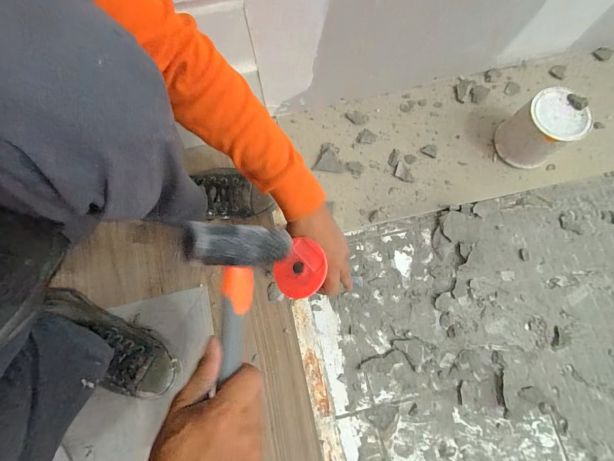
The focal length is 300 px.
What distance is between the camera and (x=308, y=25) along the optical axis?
44.6 centimetres

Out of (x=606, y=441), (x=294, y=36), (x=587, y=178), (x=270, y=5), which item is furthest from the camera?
(x=587, y=178)

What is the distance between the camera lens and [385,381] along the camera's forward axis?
541mm

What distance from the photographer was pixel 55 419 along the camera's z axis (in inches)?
14.43

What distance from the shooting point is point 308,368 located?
548mm

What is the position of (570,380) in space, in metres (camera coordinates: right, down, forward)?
(0.475, 0.270, 0.536)

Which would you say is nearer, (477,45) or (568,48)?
(477,45)

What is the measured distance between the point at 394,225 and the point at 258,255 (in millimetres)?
402

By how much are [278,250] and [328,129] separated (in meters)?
0.431

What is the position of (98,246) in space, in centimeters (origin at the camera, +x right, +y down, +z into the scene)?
(-42.6, 3.3, 60.6)

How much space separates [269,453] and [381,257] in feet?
1.322

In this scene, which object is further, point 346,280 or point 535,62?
point 535,62

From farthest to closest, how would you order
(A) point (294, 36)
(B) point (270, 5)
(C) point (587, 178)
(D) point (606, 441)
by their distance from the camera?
(C) point (587, 178) → (D) point (606, 441) → (A) point (294, 36) → (B) point (270, 5)

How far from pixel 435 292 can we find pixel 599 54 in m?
0.676

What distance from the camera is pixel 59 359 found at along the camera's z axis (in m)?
0.414

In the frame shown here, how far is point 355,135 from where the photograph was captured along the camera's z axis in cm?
63.1

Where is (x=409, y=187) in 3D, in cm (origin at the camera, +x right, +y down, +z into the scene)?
(20.9, -8.8, 60.5)

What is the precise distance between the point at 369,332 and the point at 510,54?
653mm

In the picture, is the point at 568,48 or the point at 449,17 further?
the point at 568,48

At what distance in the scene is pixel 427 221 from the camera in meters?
0.606

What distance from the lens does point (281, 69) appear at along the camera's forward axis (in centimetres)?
52.7

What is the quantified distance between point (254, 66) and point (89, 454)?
0.716 m

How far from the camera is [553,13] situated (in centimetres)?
55.0
